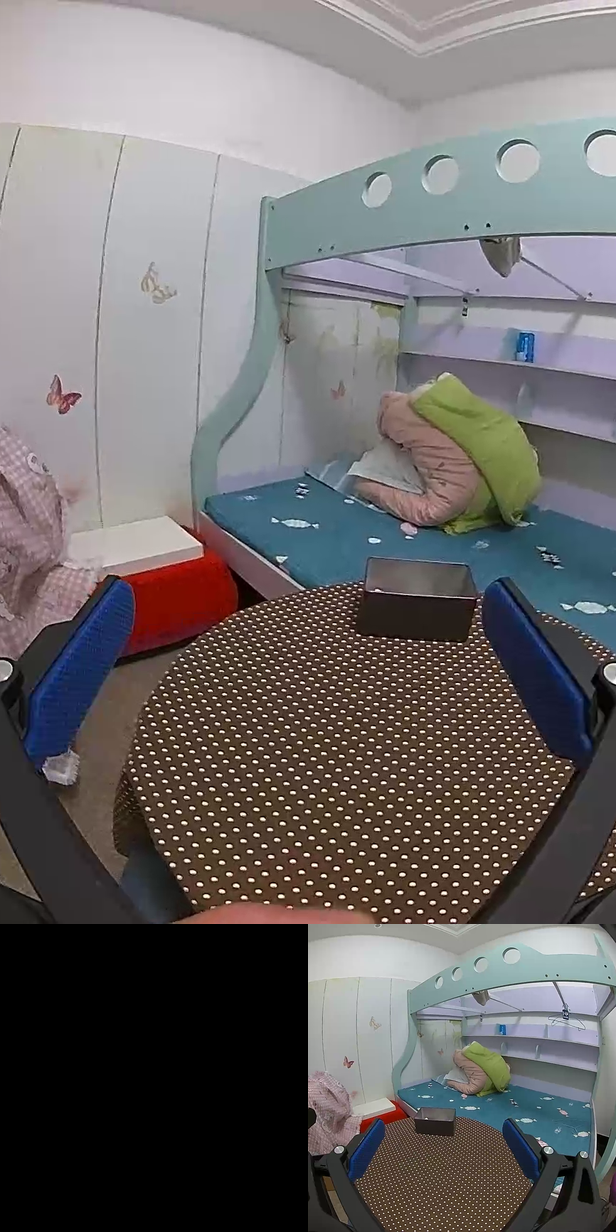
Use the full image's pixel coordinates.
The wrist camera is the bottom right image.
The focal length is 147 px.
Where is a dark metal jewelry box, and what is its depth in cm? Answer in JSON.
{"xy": [435, 1120], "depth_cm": 49.5}
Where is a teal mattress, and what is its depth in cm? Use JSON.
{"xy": [527, 1109], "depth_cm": 114.3}
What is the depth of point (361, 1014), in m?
1.302
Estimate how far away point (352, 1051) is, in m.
1.328
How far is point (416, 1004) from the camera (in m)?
1.466
